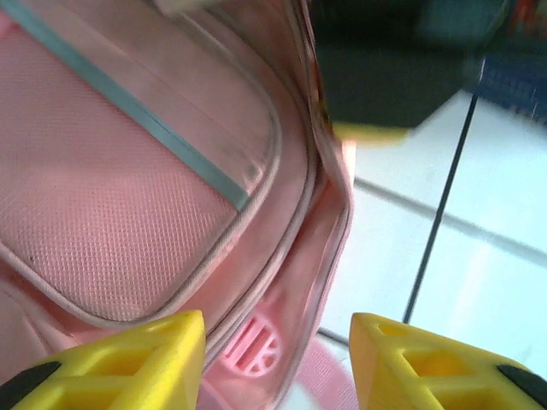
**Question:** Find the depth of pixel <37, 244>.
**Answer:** 0.149 m

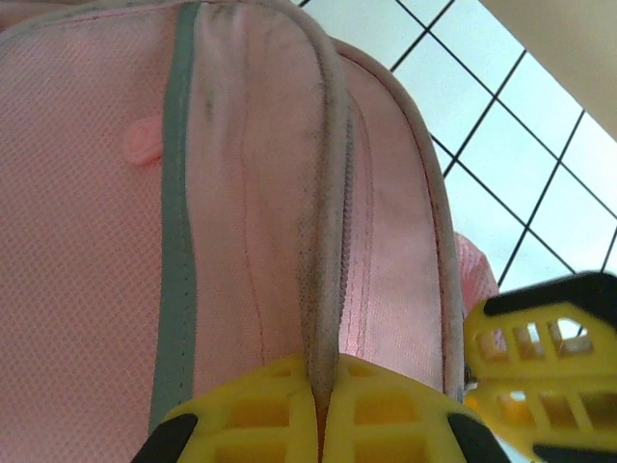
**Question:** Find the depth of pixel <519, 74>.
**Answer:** 0.420 m

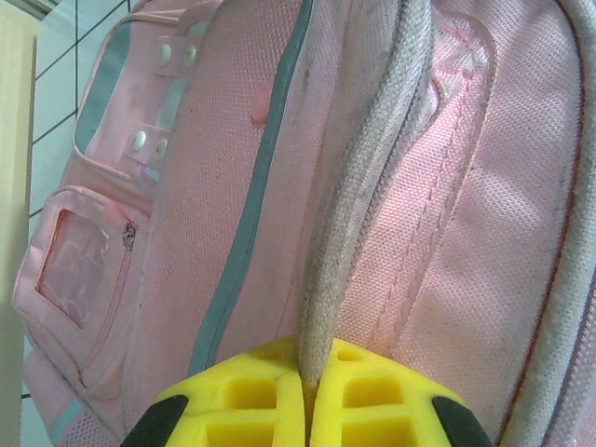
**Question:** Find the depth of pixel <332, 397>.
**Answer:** 0.071 m

